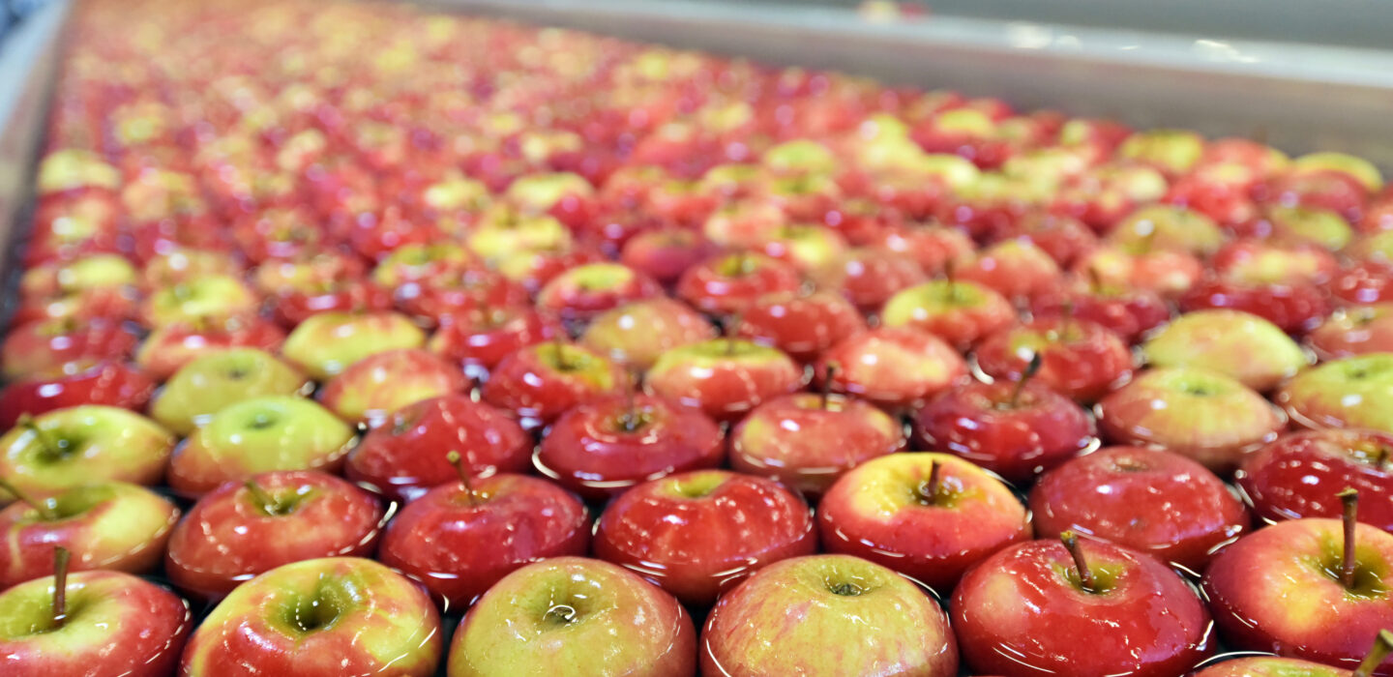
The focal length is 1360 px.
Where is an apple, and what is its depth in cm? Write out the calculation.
Position in the image: (921, 517)
Edge pixels: (818, 512), (1029, 522)
Apparent span = √((1029 - 818)² + (522 - 512)²) = 211 px
Actual span ≈ 7.1 cm
Distance from the camera = focal length · actual span / apparent span = 1360 · 7.1 / 211 = 45.8 cm
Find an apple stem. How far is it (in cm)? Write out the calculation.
Position in the image: (1348, 535)
Edge pixels: (1348, 588), (1350, 489)
Apparent span = √((1350 - 1348)² + (588 - 489)²) = 99 px
Actual span ≈ 2.8 cm
Distance from the camera = focal length · actual span / apparent span = 1360 · 2.8 / 99 = 38.5 cm
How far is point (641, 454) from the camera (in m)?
0.50
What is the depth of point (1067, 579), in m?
0.40
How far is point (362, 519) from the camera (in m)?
0.47
